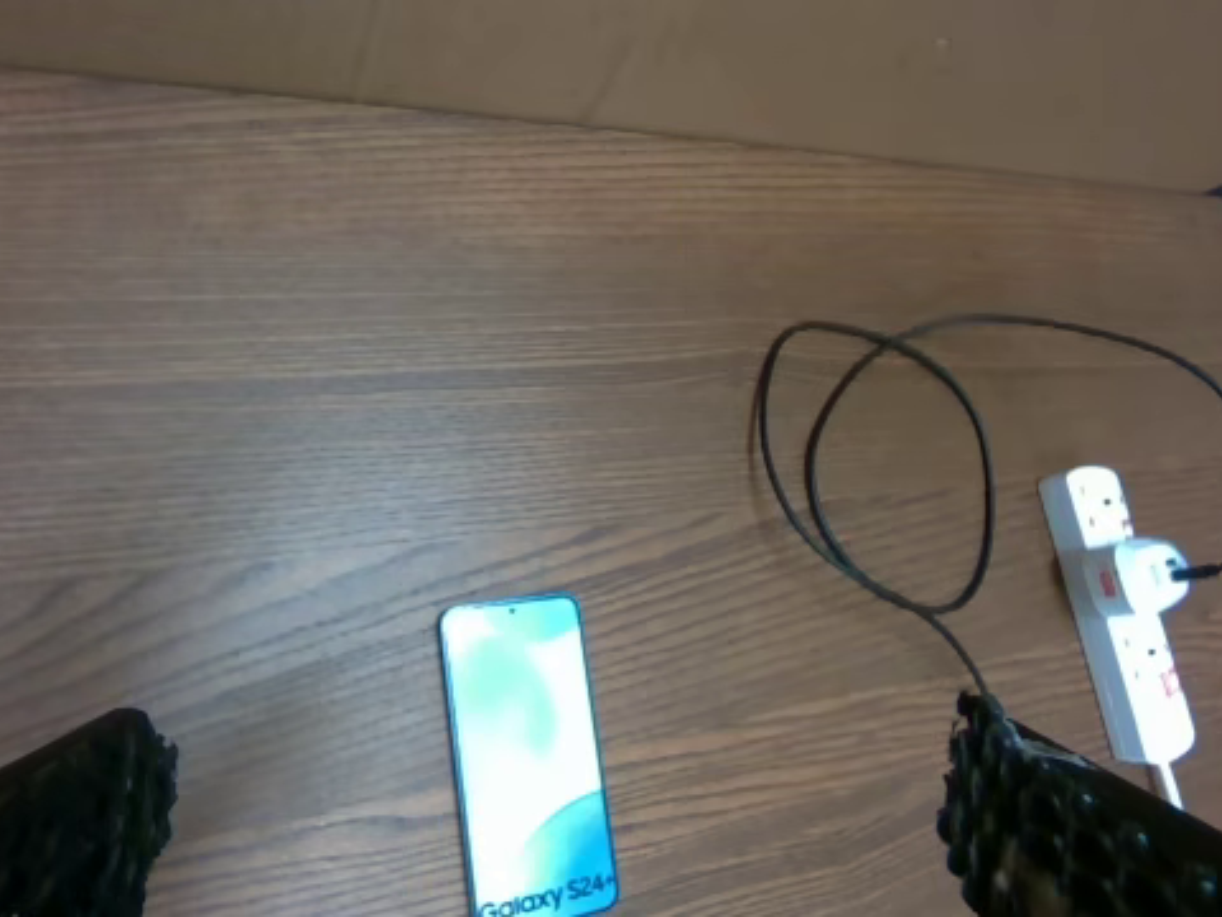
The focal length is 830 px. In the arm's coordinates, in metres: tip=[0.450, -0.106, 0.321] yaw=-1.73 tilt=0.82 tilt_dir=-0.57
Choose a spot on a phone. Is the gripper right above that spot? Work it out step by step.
Phone: at (540, 852)
Where the gripper would land: (284, 704)
Offset right in the image ≈ 0.127 m
Offset up in the image ≈ -0.068 m
Image right, in the arm's axes = (cos(yaw), sin(yaw)) = (cos(-1.73), sin(-1.73)) = (-0.159, -0.987)
Image up, in the arm's axes = (-sin(yaw), cos(yaw)) = (0.987, -0.159)
Move = offset right × image right + offset up × image up = 0.127 × (-0.159, -0.987) + (-0.068) × (0.987, -0.159) = (-0.087, -0.115) m
Target = tip + move = (0.450, -0.106) + (-0.087, -0.115) = (0.363, -0.221) m
Length of the move = √((-0.087)² + (-0.115)²) = 0.144 m
Lined up (within 0.02 m)? 0.144 ≥ 0.02, so no
